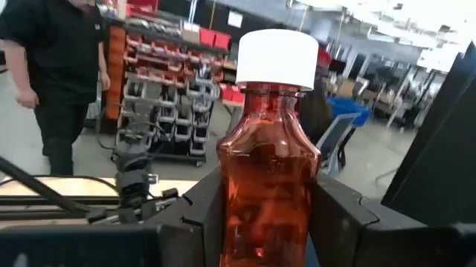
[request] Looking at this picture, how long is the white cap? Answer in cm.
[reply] about 3 centimetres
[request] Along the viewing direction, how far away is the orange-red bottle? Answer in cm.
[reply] about 8 centimetres
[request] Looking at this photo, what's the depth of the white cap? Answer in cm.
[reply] about 8 centimetres
